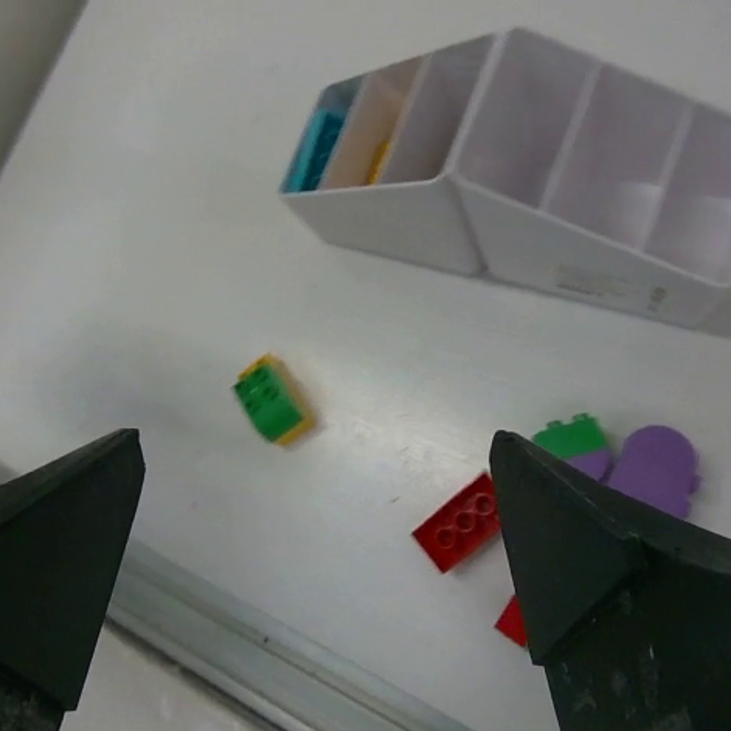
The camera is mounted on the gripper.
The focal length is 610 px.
What's the forward offset of the green-and-yellow brick @ (273, 398) from the fingertips along the tool axis? Tell me briefly.
=> About 178mm along the axis.
Left of the end effector or right of it, where's the grey strip @ (218, 637)? Tell me briefly.
=> Left, as far as I can tell.
how far is the red brick @ (463, 523) off the gripper centerline, left or right? Tell me briefly.
=> From here, 83mm right.
How much approach distance remains between the fingertips and the red brick @ (463, 523)? Tell me briefly.
=> 89mm or so.
To get my fingers lined up with the green-and-yellow brick @ (273, 398), which way and how far do I move sideways? Tell me briefly.
=> It's 41mm left.
